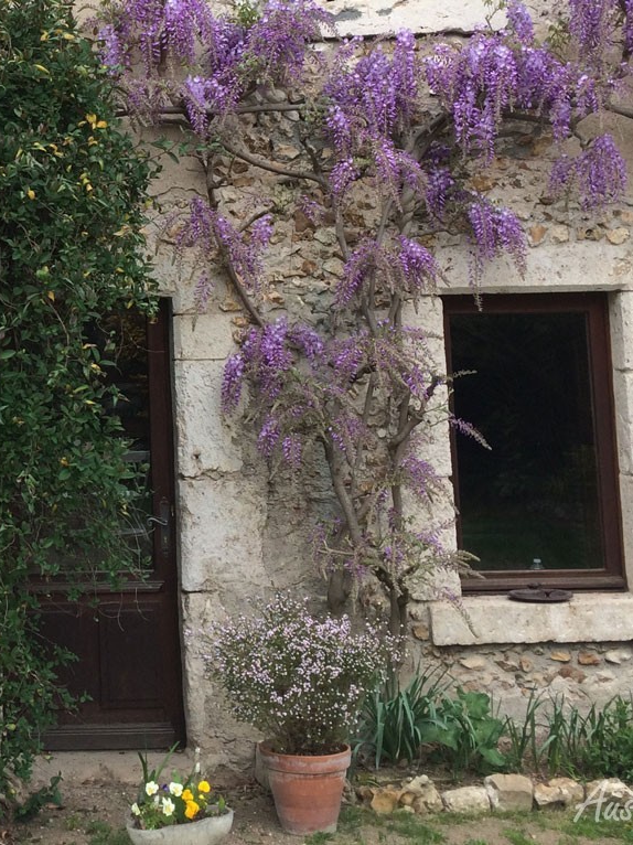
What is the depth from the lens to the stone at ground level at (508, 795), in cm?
350.4
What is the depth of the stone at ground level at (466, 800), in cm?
349.2
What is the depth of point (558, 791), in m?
3.517
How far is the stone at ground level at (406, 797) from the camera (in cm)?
350.0
